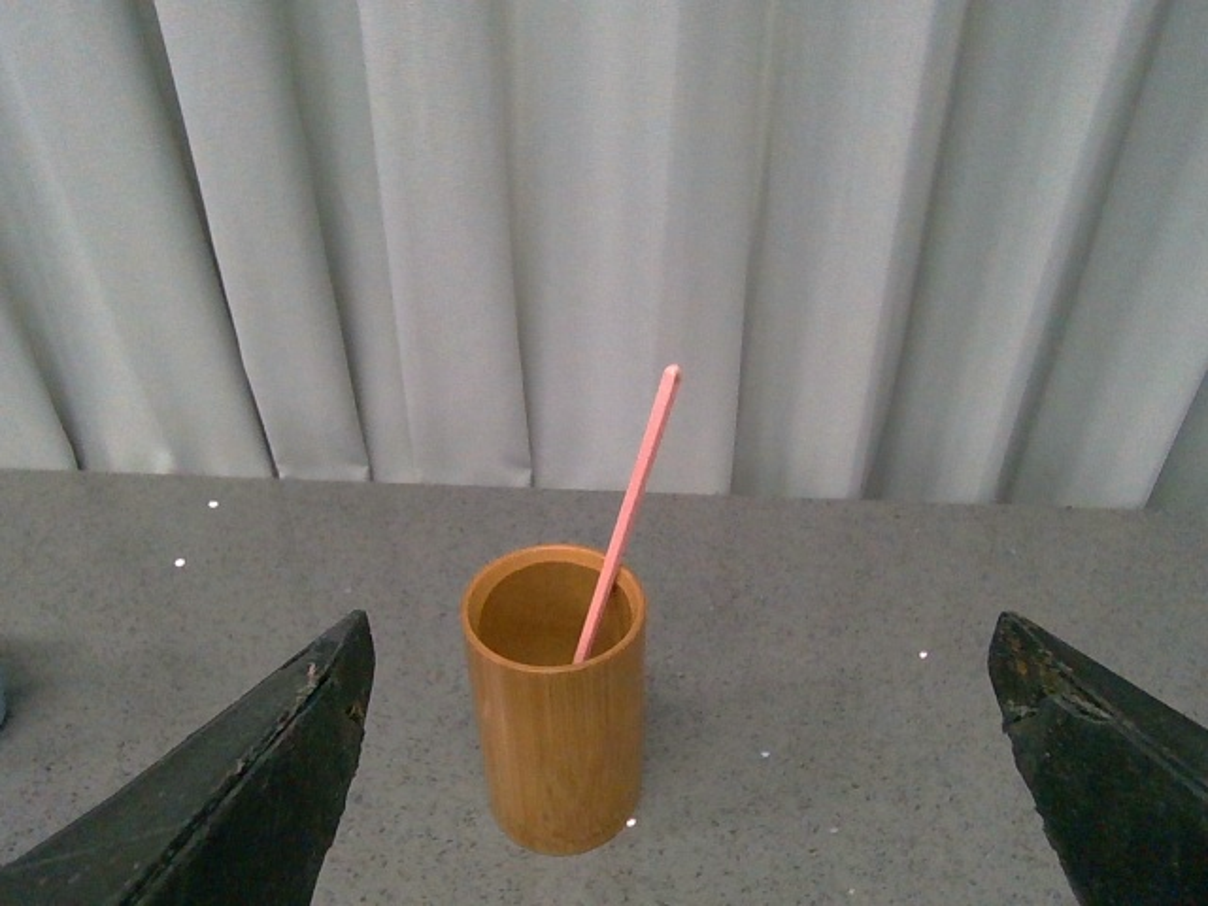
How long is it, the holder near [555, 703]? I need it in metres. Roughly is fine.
Looks like 0.15 metres.
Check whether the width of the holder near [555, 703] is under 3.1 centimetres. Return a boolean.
false
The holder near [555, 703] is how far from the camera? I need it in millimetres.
Somewhere near 306 millimetres.
